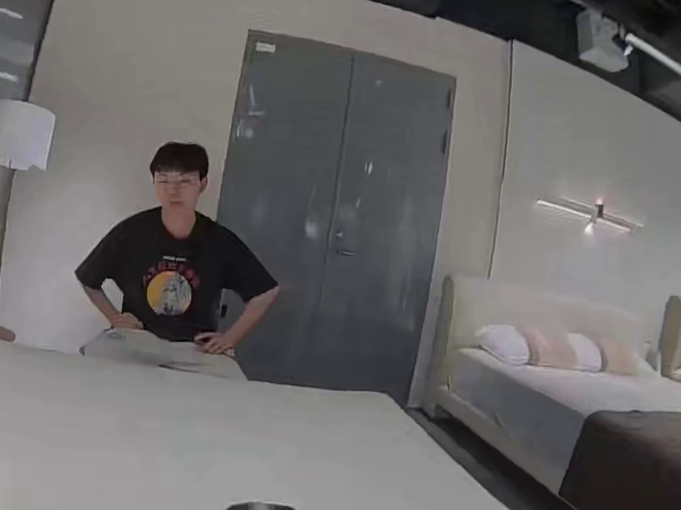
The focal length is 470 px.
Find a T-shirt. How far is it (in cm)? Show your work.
Location: (168, 277)
Endpoints: (143, 324), (215, 222)
Size in pixels = √((215 - 143)² + (324 - 222)²) = 125 px
True size ≈ 44.8 cm
Depth = focal length × true size / size in pixels = 470 × 44.8 / 125 = 168.4 cm
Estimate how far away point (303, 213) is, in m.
2.88
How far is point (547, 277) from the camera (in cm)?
305.7
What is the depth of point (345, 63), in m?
2.78
